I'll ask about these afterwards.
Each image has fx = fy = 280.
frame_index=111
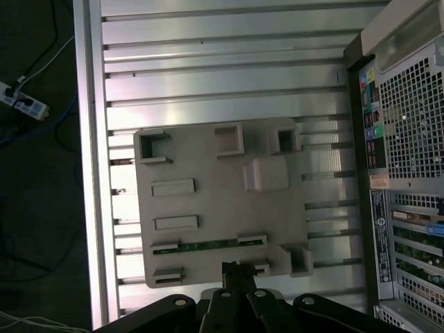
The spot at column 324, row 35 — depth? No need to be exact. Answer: approximately 38 cm
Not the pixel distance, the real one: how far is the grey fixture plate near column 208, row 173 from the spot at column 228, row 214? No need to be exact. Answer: approximately 6 cm
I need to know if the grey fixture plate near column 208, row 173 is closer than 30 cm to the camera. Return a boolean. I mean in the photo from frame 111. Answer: false
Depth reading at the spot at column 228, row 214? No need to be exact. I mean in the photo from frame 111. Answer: approximately 36 cm
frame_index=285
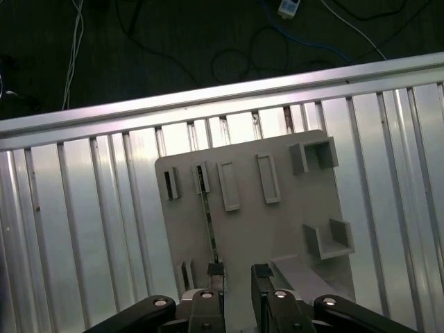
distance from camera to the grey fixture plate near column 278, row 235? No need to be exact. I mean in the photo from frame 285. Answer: approximately 33 cm
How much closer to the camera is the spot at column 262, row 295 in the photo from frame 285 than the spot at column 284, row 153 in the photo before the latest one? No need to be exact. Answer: 25 cm
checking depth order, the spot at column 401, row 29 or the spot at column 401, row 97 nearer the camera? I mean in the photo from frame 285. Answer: the spot at column 401, row 97
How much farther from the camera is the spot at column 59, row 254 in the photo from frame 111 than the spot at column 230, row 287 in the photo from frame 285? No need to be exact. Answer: 85 cm
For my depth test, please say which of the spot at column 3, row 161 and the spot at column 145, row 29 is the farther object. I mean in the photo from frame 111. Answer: the spot at column 3, row 161
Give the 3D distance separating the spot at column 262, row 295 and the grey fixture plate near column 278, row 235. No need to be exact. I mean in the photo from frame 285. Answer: approximately 21 cm
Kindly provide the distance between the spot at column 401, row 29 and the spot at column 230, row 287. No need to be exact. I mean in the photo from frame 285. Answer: approximately 141 cm
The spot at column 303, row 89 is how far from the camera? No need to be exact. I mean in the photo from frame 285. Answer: approximately 35 cm
